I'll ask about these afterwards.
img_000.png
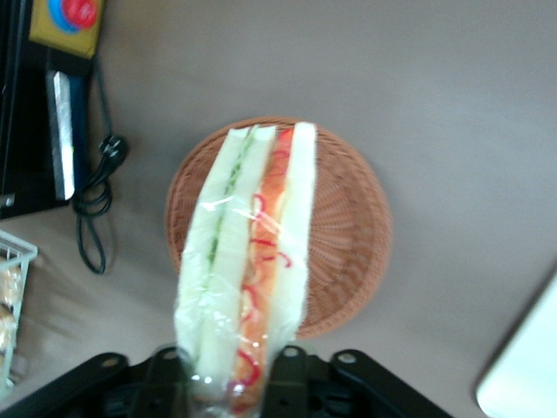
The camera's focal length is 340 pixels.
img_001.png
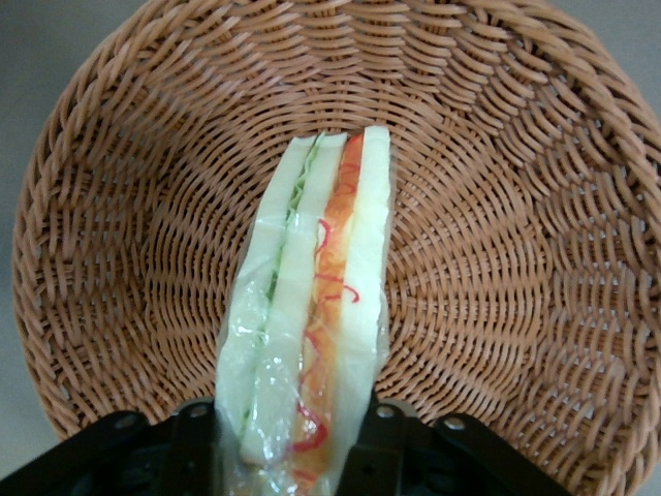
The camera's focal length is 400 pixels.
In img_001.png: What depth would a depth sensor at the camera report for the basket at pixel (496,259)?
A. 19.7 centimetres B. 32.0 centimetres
A
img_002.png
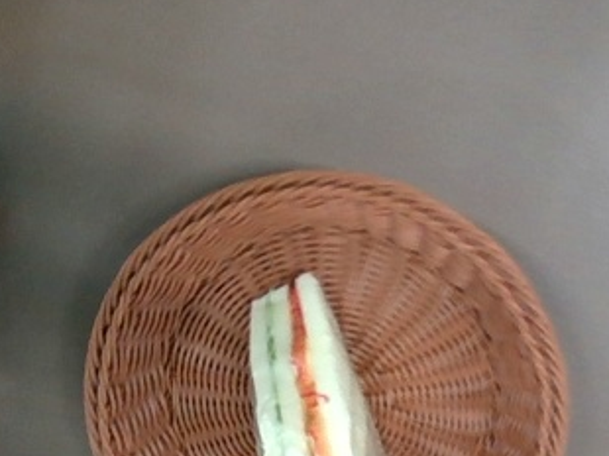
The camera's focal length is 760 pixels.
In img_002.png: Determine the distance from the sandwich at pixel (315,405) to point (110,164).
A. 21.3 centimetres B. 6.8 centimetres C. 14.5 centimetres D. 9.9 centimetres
A
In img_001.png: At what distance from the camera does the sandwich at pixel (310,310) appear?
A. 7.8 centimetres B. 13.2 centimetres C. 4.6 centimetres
B
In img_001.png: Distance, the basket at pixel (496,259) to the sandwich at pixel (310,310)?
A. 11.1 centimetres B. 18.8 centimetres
A
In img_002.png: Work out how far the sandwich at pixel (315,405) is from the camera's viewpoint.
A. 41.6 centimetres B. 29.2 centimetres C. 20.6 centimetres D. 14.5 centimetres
A
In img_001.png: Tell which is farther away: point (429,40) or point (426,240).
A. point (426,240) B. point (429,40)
A
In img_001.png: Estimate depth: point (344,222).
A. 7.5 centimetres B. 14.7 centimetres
B
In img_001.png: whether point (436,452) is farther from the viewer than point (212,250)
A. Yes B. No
B
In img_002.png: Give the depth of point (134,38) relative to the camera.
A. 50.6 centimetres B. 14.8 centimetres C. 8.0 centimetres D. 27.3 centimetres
A
